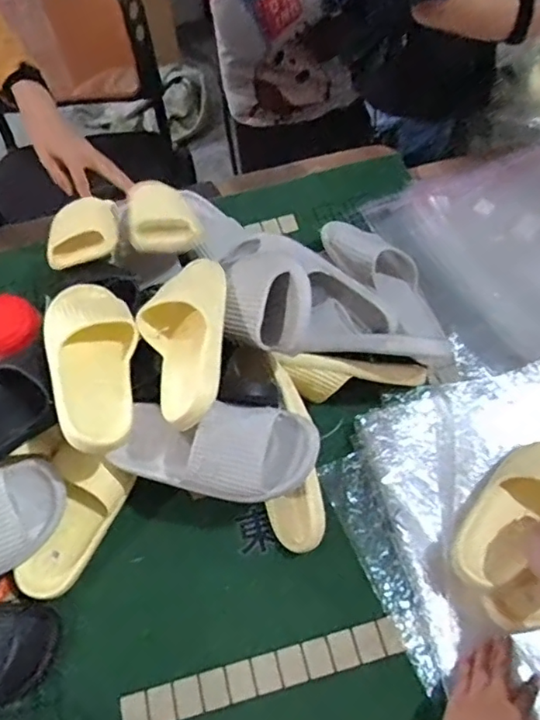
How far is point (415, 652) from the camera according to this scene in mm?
640

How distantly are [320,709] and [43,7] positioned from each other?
190.8 centimetres

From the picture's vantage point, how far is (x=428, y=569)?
676 millimetres

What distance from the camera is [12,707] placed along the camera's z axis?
63.6 cm

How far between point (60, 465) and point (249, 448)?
0.835ft

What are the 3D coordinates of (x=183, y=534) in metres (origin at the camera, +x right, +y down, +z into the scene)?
(-0.110, 0.223, 0.731)

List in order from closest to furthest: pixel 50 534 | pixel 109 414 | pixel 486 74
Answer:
pixel 109 414 < pixel 50 534 < pixel 486 74

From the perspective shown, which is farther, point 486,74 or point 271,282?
point 486,74

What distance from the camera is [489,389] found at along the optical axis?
2.513ft

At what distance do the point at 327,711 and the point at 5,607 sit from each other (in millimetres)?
387

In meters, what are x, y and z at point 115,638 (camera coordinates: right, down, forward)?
(-0.183, 0.329, 0.677)

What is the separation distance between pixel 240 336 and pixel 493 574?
0.382 m

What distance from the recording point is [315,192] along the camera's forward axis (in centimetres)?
91.7

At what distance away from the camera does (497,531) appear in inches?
26.47

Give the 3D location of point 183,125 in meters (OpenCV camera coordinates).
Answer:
(-0.275, -0.746, 1.821)

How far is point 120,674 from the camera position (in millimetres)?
657

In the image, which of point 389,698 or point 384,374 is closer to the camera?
point 389,698

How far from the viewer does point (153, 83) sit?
1296 millimetres

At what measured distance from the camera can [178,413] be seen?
619 millimetres

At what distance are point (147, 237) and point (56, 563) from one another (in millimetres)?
442

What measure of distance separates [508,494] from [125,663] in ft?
1.615

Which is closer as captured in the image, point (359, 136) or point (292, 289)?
point (292, 289)

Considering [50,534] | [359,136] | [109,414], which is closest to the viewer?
[109,414]
